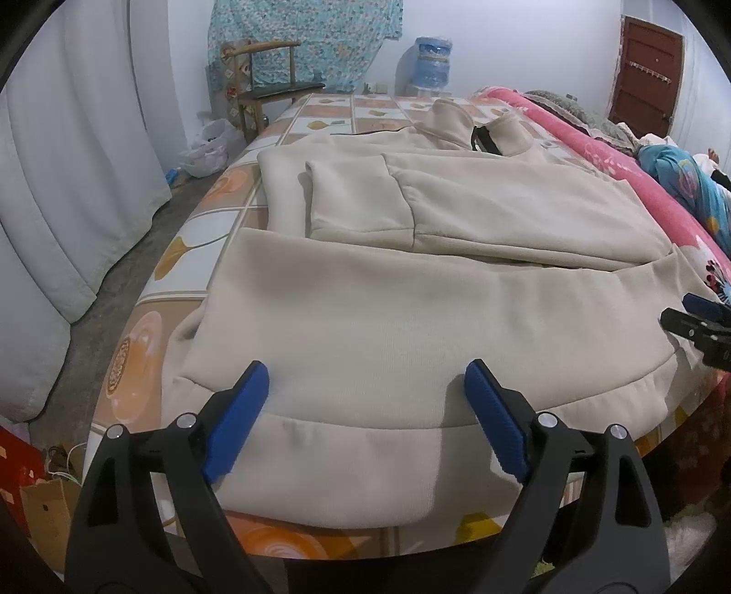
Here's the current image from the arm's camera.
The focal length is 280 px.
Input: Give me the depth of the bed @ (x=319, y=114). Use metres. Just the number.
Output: 0.421
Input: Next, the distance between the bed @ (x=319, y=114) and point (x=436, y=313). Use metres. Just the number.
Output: 0.446
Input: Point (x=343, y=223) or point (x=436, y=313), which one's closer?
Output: point (x=436, y=313)
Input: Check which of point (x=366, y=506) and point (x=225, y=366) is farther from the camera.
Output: point (x=225, y=366)
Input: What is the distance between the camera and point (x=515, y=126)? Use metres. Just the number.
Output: 0.299
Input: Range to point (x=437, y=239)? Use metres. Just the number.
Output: 0.164
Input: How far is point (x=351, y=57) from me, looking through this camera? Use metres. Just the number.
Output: 1.449
